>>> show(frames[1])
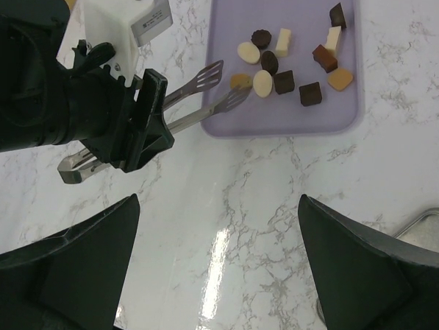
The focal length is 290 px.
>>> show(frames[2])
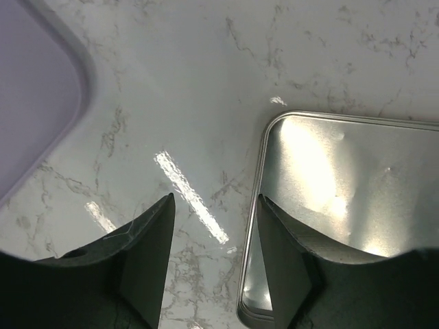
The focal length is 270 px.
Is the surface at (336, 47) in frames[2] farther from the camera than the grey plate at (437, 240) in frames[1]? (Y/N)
N
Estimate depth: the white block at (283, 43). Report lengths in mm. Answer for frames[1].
about 407 mm
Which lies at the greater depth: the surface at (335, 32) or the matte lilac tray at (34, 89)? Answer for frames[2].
the matte lilac tray at (34, 89)
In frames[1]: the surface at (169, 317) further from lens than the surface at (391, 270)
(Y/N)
Y
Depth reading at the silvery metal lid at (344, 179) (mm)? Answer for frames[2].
about 192 mm
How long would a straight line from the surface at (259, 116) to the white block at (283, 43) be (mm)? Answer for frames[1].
about 110 mm
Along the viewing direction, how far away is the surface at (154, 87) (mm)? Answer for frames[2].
about 188 mm
